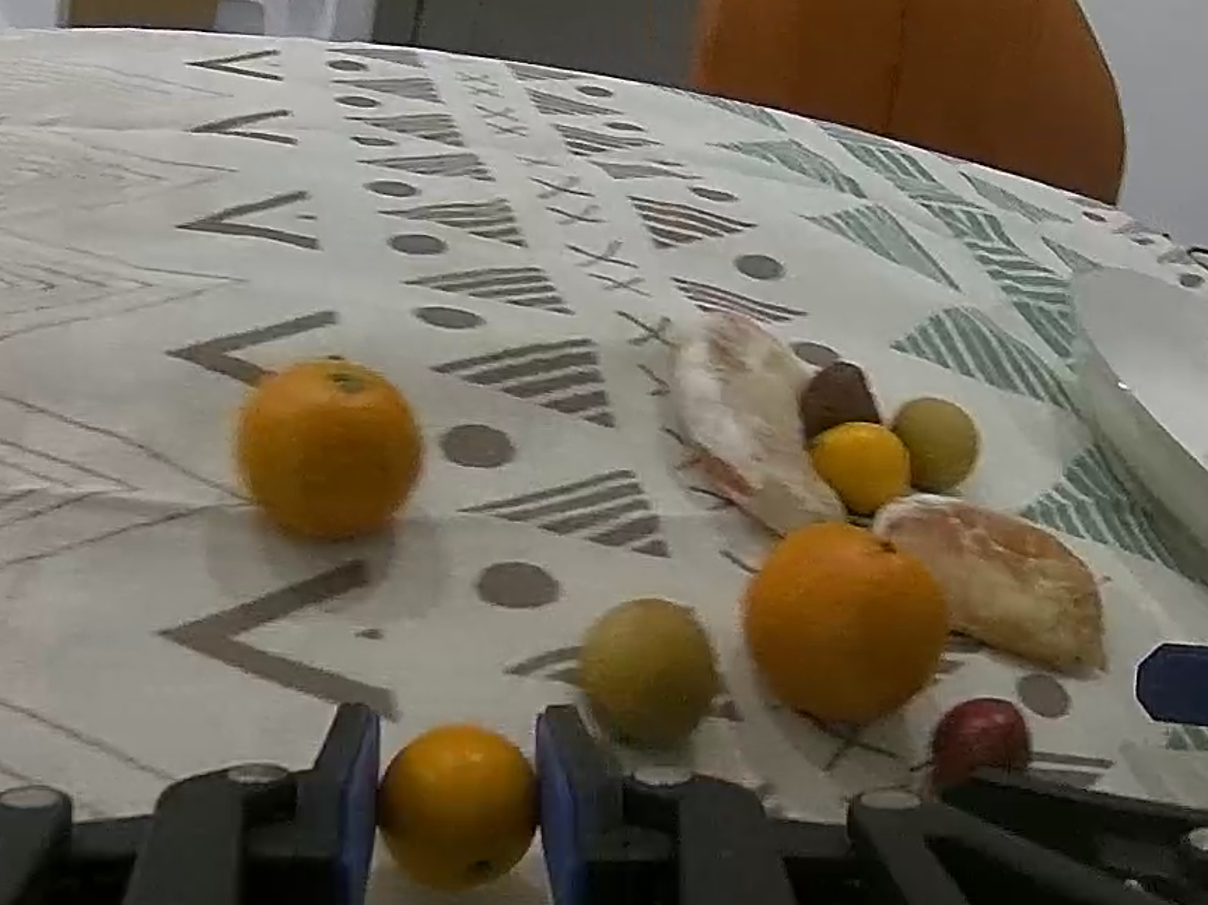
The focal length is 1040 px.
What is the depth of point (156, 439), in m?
0.23
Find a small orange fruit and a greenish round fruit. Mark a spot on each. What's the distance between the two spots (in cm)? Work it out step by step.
Small orange fruit: at (331, 437), depth ≈ 20.8 cm
Greenish round fruit: at (650, 663), depth ≈ 18.8 cm
Offset in the image plane ≈ 7.4 cm
Depth offset = 20.8 − 18.8 = 2.0 cm
Straight-line distance = √(offset in the image plane² + depth offset²) = √(7.4² + 2.0²) = 7.7 cm
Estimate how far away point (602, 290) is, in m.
0.32
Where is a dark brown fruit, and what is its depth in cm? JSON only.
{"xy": [983, 733], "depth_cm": 18.5}
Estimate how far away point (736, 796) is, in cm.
9.9
